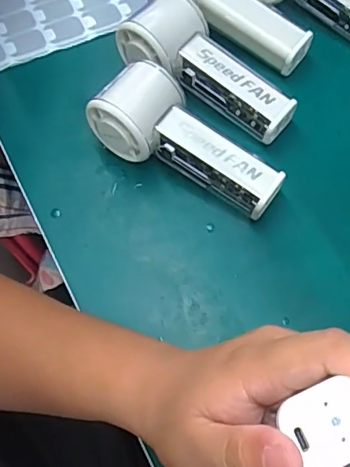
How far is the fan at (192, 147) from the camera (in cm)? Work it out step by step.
Endpoints: (106, 86), (260, 218)
Actual size ≈ 15.9 cm
Size in the image = √((260 − 106)² + (218 − 86)²) = 203 px
Focal length ≈ 500 px
Distance = focal length × actual size / size in the image = 500 × 15.9 / 203 = 39.2 cm
